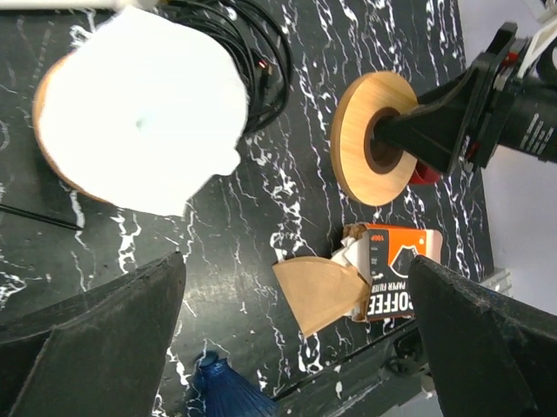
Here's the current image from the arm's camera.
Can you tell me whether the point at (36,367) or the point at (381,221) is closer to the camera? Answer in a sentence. Checking the point at (36,367) against the point at (381,221), the one with less depth is the point at (36,367).
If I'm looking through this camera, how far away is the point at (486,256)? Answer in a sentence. The camera sees the point at (486,256) at a depth of 78.7 centimetres.
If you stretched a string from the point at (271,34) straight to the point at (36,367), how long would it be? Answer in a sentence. The distance from the point at (271,34) to the point at (36,367) is 52.8 centimetres.
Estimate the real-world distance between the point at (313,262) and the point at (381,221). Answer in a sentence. In the real scene, the point at (313,262) and the point at (381,221) are separated by 17.9 centimetres, point to point.
